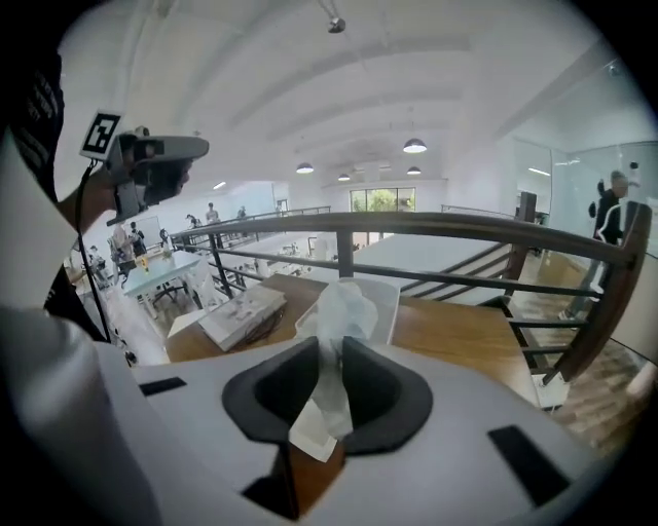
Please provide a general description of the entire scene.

A gripper with dark jaws holds a crumpled, pale, tissue-like item above a brown wooden surface. Beyond a dark railing lies a bright, spacious interior with a white ceiling and hanging lamps. Several people are visible in the background, including one walking on the right.

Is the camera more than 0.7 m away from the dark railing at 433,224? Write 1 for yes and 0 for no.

0

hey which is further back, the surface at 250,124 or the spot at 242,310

the surface at 250,124

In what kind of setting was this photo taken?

A large, bright indoor space

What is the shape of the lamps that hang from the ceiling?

The hanging lamps are dome-shaped.

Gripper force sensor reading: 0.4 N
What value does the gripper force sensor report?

0.4 N

